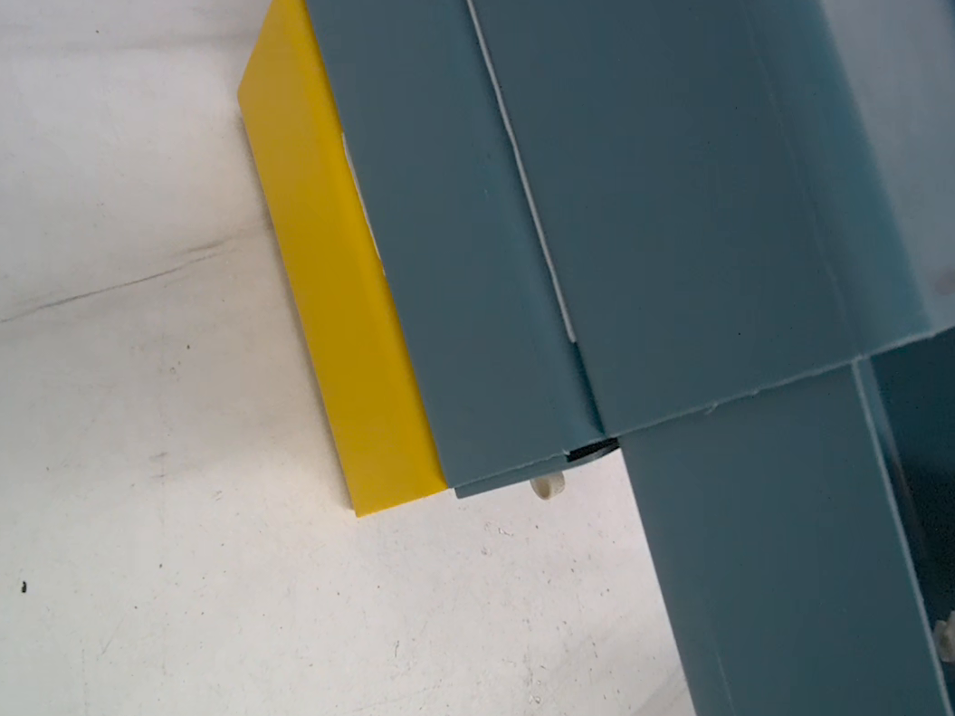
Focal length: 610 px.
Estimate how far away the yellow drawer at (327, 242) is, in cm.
24.0
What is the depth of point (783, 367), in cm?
12.5
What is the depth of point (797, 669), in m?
0.141
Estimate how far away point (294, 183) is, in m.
0.263
